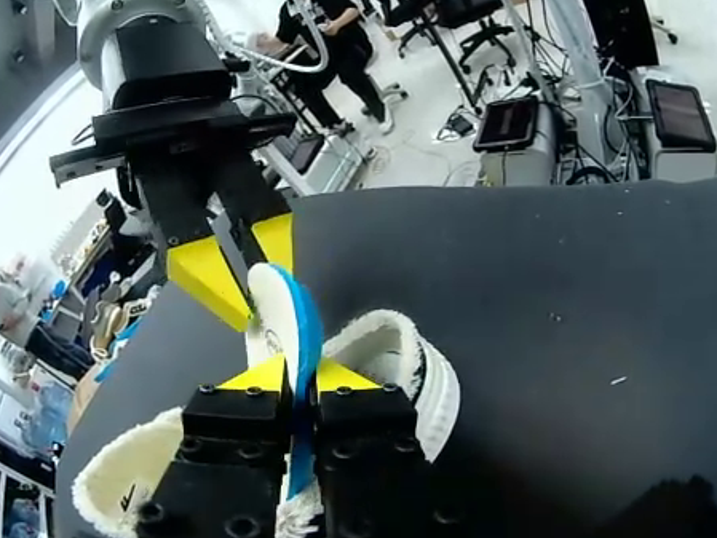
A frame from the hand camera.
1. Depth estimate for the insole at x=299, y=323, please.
Somewhere near 3.9 in.
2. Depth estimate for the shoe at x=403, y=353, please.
Somewhere near 5.9 in.
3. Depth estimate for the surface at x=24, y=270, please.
Somewhere near 104.4 in.
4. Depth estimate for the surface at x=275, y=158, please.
Somewhere near 54.3 in.
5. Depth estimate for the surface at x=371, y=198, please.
Somewhere near 13.0 in.
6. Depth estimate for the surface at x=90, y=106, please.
Somewhere near 116.9 in.
